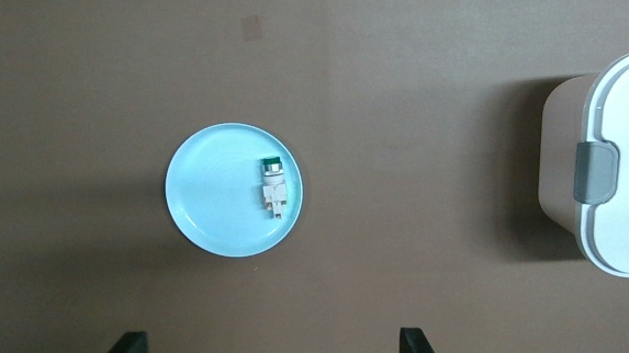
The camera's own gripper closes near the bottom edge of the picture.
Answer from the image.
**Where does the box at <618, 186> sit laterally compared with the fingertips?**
330 mm to the right

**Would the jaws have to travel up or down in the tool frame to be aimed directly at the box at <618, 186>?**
Up

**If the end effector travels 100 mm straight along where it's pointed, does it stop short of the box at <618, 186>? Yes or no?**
Yes

